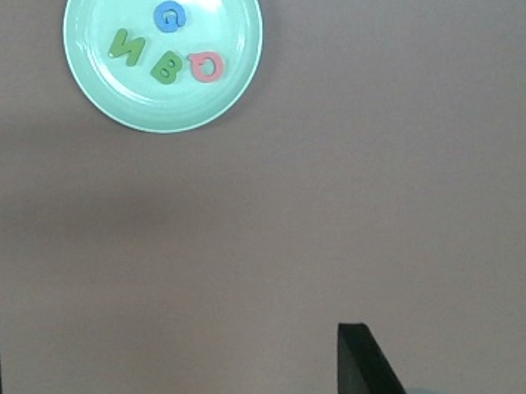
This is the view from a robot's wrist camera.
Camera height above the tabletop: 24 in.
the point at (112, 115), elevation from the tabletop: 1 in.
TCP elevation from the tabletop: 18 in.
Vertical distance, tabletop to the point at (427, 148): 0 in.
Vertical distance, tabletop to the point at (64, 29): 1 in.
